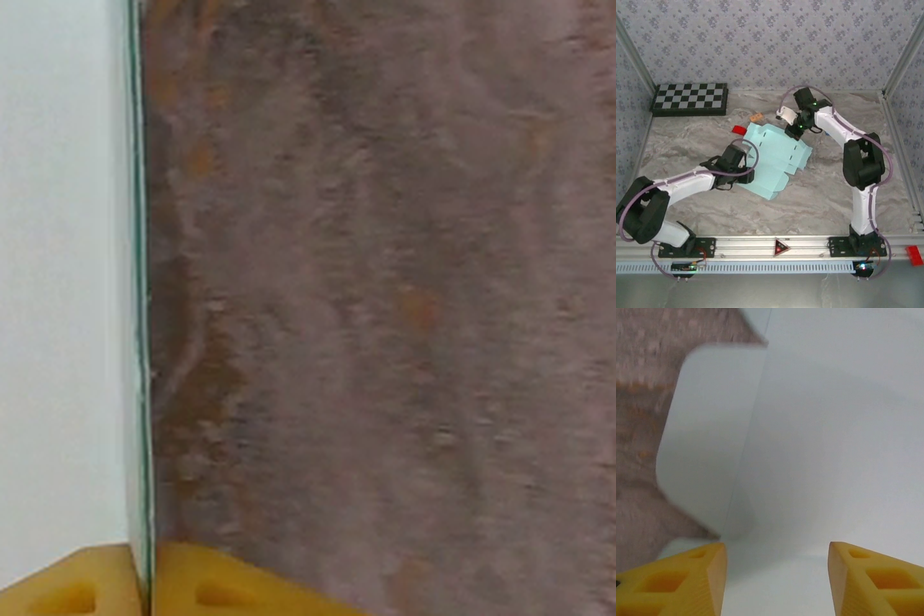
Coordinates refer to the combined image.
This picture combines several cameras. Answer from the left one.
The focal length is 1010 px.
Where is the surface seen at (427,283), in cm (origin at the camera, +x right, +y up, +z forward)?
(2.1, 0.5, 19.2)

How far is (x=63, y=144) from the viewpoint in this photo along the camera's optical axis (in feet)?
0.54

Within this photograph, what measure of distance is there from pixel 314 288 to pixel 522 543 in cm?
6.0

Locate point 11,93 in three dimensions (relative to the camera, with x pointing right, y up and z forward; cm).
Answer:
(-5.0, 3.6, 16.4)

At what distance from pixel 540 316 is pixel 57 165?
0.09 m

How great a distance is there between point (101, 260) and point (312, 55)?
0.06 m

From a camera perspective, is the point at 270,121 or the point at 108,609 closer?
the point at 108,609

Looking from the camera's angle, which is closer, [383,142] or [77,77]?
[77,77]

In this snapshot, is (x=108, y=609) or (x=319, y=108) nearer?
(x=108, y=609)

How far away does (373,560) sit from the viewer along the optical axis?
0.19 meters

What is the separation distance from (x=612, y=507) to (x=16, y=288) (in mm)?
116

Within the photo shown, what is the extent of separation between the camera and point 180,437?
0.607ft

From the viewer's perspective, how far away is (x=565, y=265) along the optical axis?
196 mm

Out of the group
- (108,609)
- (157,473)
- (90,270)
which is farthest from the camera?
(157,473)

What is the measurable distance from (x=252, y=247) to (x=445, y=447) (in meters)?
0.05

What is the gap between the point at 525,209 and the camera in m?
0.20

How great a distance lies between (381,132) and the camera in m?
0.19

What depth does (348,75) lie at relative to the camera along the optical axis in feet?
0.62

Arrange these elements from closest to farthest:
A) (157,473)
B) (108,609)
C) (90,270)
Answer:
1. (108,609)
2. (90,270)
3. (157,473)

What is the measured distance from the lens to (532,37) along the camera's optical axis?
0.19 m

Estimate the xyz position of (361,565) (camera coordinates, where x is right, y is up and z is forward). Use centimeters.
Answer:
(0.9, -4.7, 19.1)

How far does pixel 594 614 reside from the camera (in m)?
0.20

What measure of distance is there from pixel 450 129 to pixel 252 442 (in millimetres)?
69
